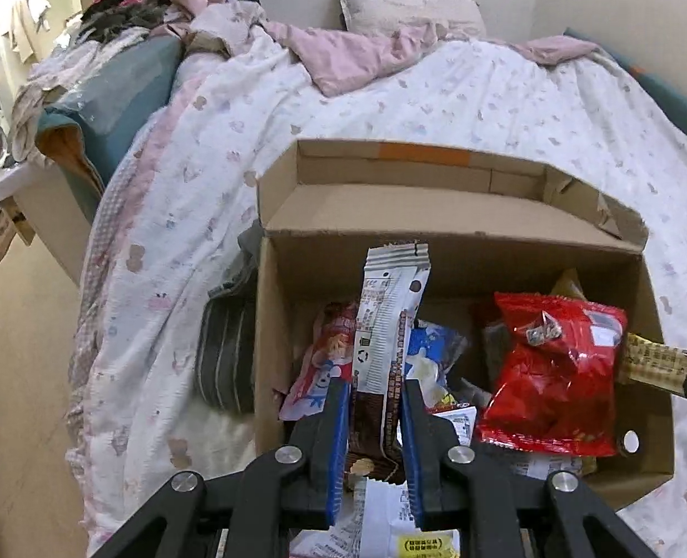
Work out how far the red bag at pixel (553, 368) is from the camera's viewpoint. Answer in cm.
16.7 cm.

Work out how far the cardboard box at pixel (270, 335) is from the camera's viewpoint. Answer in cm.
18.4 cm.

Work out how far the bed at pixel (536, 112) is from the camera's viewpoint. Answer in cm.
56.2 cm.

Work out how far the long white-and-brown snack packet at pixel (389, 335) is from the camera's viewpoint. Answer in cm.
11.8 cm.

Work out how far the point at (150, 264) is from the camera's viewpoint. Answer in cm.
30.5 cm.

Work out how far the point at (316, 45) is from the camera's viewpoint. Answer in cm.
64.2 cm.

